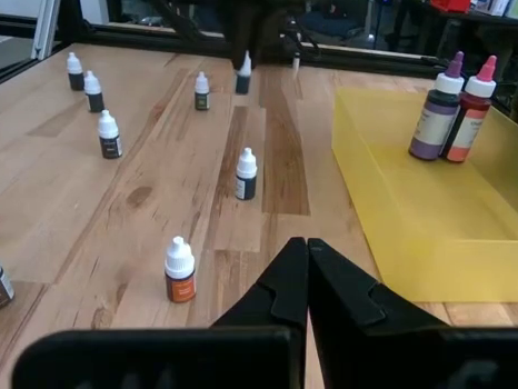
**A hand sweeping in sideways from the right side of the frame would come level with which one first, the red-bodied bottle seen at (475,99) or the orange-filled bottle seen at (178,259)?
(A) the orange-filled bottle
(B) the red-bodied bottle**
(B)

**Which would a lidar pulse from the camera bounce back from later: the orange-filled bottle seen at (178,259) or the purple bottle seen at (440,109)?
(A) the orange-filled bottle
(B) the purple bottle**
(B)

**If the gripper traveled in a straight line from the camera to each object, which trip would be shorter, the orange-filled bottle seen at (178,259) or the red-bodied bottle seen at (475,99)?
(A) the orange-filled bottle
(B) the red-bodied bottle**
(A)

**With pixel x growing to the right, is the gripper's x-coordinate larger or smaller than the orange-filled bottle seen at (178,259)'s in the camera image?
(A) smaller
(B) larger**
(B)

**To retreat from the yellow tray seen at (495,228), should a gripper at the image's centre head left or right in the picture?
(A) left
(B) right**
(A)

